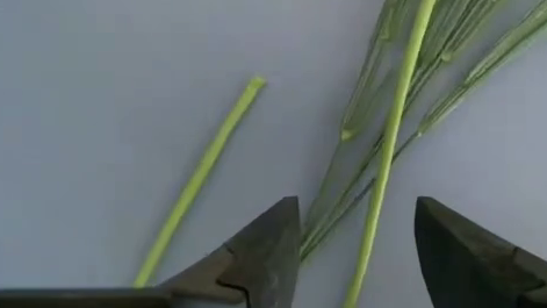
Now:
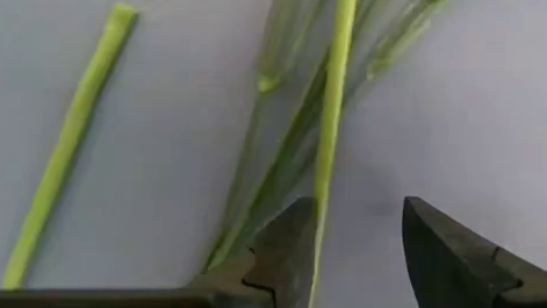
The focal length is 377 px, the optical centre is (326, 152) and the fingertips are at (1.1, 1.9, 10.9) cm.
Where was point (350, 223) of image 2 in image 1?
[394, 236]
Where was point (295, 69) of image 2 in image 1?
[365, 129]
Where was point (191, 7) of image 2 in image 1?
[300, 82]
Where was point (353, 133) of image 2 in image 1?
[403, 175]
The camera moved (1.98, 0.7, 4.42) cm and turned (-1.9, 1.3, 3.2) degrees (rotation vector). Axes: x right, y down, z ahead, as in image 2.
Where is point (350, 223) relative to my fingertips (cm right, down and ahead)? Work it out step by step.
Match in image 1: (394, 236)
Lens distortion: small
With the camera's turn undone = (394, 236) rotated by (1.9, -1.3, -3.2) degrees = (389, 219)
Parallax in x = 389 − 350 = 39 px
Pixels from centre = 389 − 326 = 63 px
Depth = (focal length × move right − pixels from centre × move ahead) ÷ parallax = (377 × 1.98 − 63 × 4.42) ÷ 39 = (746.46 − 278.46) ÷ 39 = 468 ÷ 39 = 12.0 cm
Right of the camera = (x − centre x) × depth ÷ focal length = (350 − 326) × 12.0 ÷ 377 = 0.8 cm
Down from the camera = (y − centre y) × depth ÷ focal length = (223 − 152) × 12.0 ÷ 377 = 2.3 cm
Offset = (right, down, depth) − fingertips = (0.8, 2.3, 12.0) − (1.1, 1.9, 10.9) = (-0.3, 0.4, 1.1) cm
If I closed now, would that point be between the fingertips? maybe
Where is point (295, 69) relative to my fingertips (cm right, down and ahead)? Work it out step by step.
Match in image 1: (365, 129)
Lens distortion: small
With the camera's turn undone = (365, 129) rotated by (1.9, -1.3, -3.2) degrees = (355, 115)
Parallax in x = 355 − 295 = 60 px
Pixels from centre = 355 − 326 = 29 px
Depth = (focal length × move right − pixels from centre × move ahead) ÷ parallax = (377 × 1.98 − 29 × 4.42) ÷ 60 = (746.46 − 128.18) ÷ 60 = 618.28 ÷ 60 = 10.3 cm
Right of the camera = (x − centre x) × depth ÷ focal length = (295 − 326) × 10.3 ÷ 377 = -0.8 cm
Down from the camera = (y − centre y) × depth ÷ focal length = (69 − 152) × 10.3 ÷ 377 = -2.3 cm
Offset = (right, down, depth) − fingertips = (-0.8, -2.3, 10.3) − (1.1, 1.9, 10.9) = (-1.9, -4.2, -0.6) cm
If I closed now, would that point be between the fingertips? no
